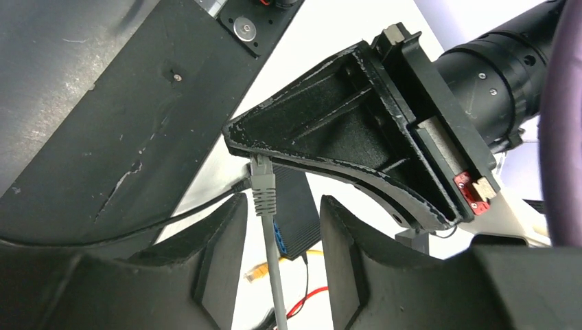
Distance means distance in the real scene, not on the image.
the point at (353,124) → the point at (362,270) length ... 95 millimetres.
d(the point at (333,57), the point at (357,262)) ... 106 millimetres.
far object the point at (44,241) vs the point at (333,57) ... The point at (44,241).
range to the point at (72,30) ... 274 millimetres.
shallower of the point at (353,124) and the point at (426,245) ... The point at (353,124).
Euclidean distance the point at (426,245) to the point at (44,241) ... 568 millimetres.
